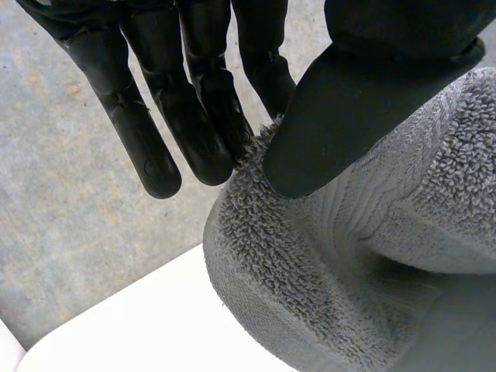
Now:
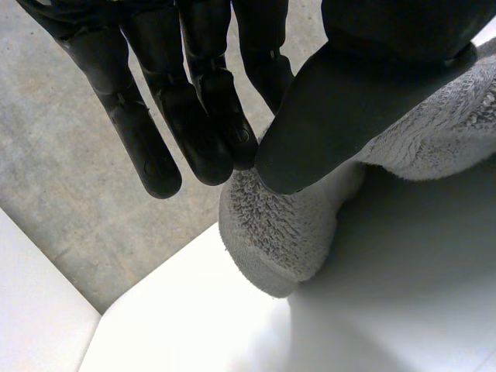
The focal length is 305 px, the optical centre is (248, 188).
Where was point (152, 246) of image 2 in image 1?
[92, 284]
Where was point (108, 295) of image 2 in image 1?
[37, 330]
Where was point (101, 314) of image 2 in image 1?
[25, 350]
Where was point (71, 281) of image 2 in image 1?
out of view
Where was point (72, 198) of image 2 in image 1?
[17, 230]
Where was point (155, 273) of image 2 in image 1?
[90, 313]
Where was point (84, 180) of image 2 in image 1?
[32, 214]
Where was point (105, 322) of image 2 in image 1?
[27, 362]
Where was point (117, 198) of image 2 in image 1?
[64, 235]
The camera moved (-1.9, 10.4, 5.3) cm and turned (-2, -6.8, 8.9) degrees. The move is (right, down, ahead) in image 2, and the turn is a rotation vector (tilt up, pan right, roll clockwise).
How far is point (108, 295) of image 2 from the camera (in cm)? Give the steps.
In image 1: (37, 330)
Lens distortion: small
Without the rotation = (37, 330) rotated by (2, 6.8, -8.9) degrees = (110, 334)
Parallax in y = 334 - 295 = 39 px
Pixels from centre = 334 - 188 = 146 px
Depth = (focal length * move down - pixels from centre * move ahead) / parallax = (305 * 10.4 - 146 * 5.3) / 39 = (3172 - 773.8) / 39 = 2398.2 / 39 = 61.5 cm
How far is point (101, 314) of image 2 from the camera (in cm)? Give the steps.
In image 1: (25, 350)
Lens distortion: small
Without the rotation = (25, 350) rotated by (2, 6.8, -8.9) degrees = (103, 353)
Parallax in y = 353 - 314 = 39 px
Pixels from centre = 353 - 188 = 165 px
Depth = (focal length * move down - pixels from centre * move ahead) / parallax = (305 * 10.4 - 165 * 5.3) / 39 = (3172 - 874.5) / 39 = 2297.5 / 39 = 58.9 cm
